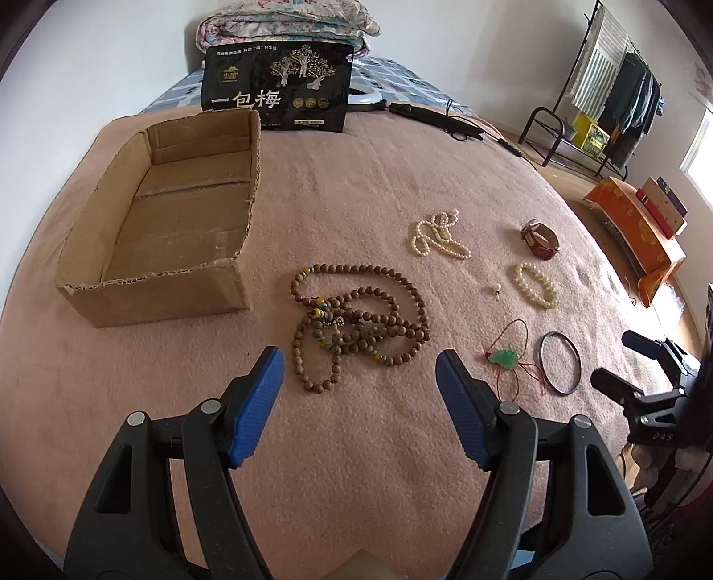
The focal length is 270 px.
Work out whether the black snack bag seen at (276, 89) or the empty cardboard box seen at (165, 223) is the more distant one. The black snack bag.
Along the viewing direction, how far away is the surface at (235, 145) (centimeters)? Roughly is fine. 31 centimeters.
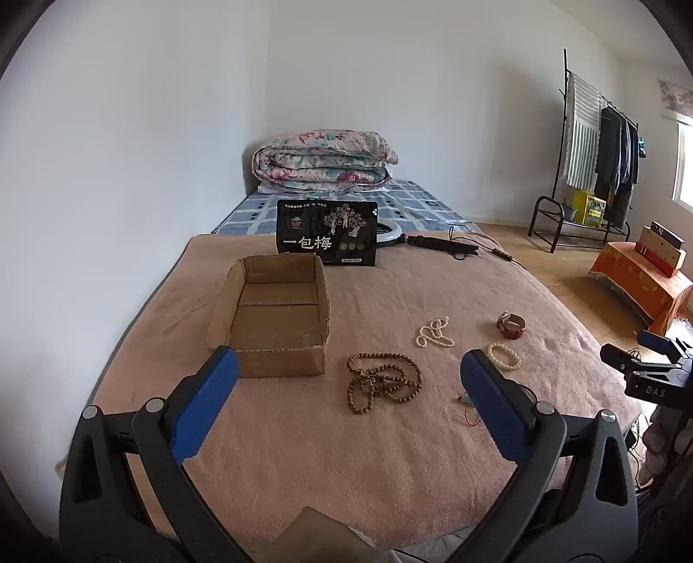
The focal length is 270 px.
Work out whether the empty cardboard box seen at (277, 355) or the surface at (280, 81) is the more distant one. The surface at (280, 81).
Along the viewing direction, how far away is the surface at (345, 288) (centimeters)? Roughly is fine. 55 centimeters.
